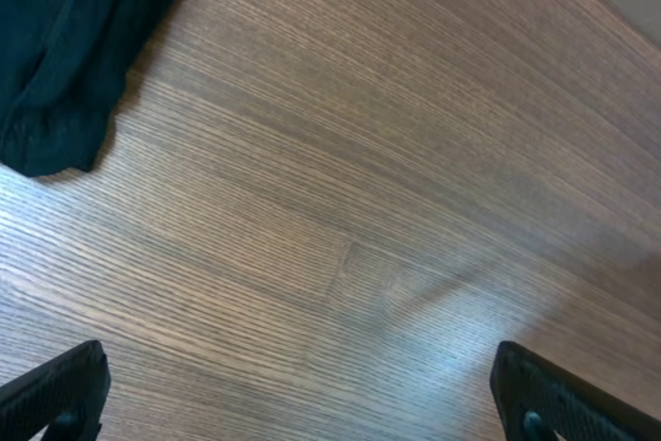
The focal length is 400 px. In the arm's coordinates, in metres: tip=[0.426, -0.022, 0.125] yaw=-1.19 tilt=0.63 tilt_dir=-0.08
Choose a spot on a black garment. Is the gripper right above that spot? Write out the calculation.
Black garment: pixel (21, 60)
Spot straight below the gripper: (226, 302)
Gap right in the image ≈ -0.094 m
Gap up in the image ≈ 0.106 m
Image right, in the arm's axes = (cos(yaw), sin(yaw)) = (cos(-1.19), sin(-1.19)) = (0.372, -0.928)
Image up, in the arm's axes = (-sin(yaw), cos(yaw)) = (0.928, 0.372)
Move = gap right × image right + gap up × image up = -0.094 × (0.372, -0.928) + 0.106 × (0.928, 0.372) = (0.063, 0.127) m
Goal = tip + move = (0.426, -0.022) + (0.063, 0.127) = (0.489, 0.105) m
Length of the move = √(0.063² + 0.127²) = 0.142 m
Lined up (within 0.02 m)? 0.142 ≥ 0.02, so no
